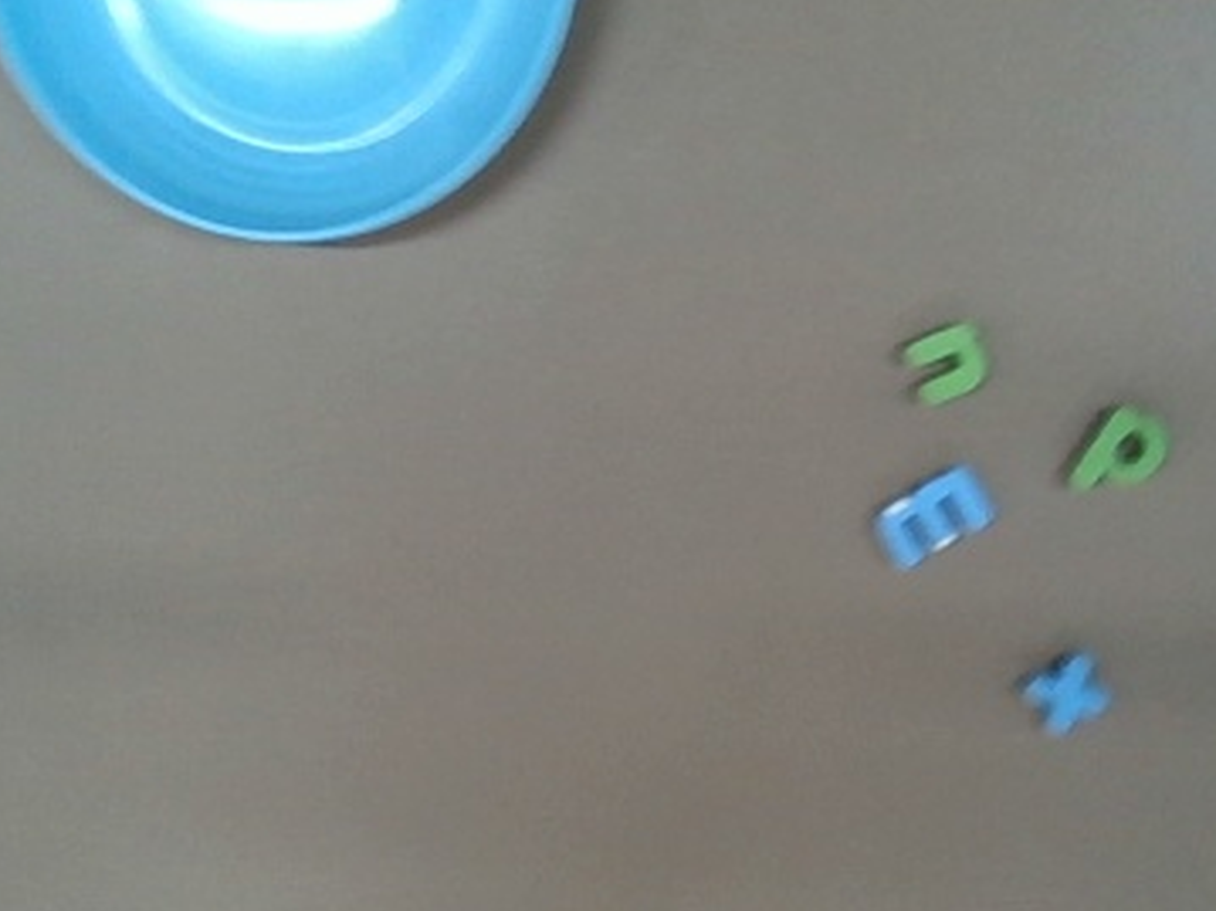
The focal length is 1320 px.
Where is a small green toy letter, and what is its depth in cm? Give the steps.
Pixel: (1129, 448)
Endpoints: (1105, 483), (1147, 414)
Size in the image = √((1147 - 1105)² + (483 - 414)²) = 81 px
Physical size ≈ 2.8 cm
Depth = focal length · physical size / size in the image = 1320 · 2.8 / 81 = 45.6 cm
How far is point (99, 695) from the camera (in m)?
0.517
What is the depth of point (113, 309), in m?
0.474
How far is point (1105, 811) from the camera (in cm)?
50.6
